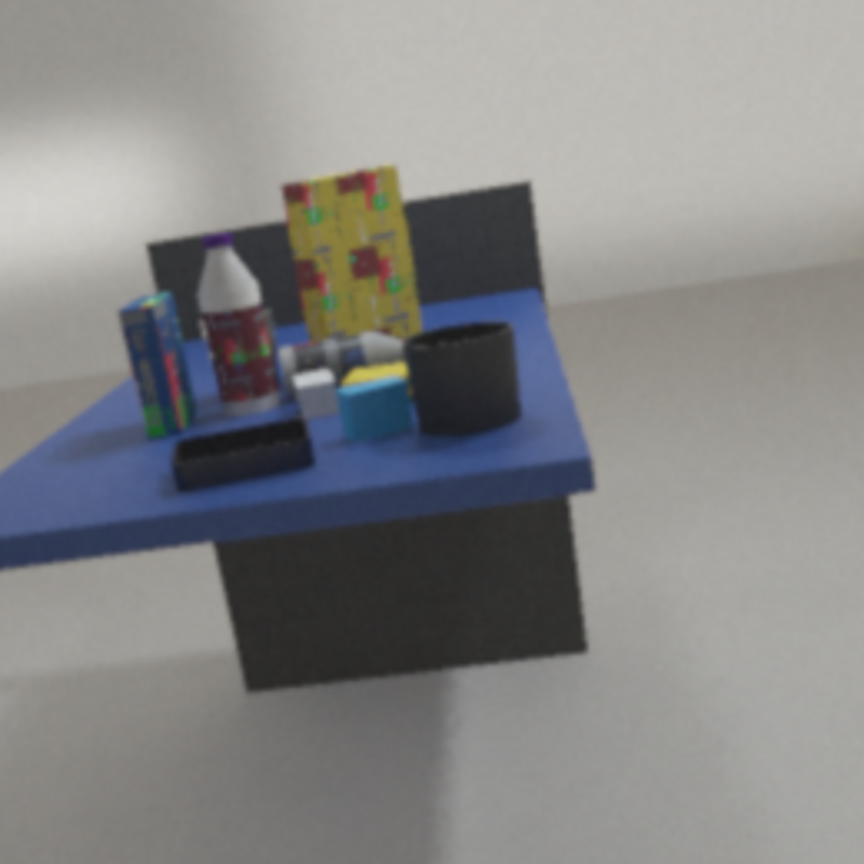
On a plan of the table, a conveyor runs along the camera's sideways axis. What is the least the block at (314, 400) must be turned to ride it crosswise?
7°.

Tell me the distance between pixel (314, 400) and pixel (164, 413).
163 mm.

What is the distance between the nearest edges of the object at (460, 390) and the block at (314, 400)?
134 mm.

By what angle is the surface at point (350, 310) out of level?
90°.

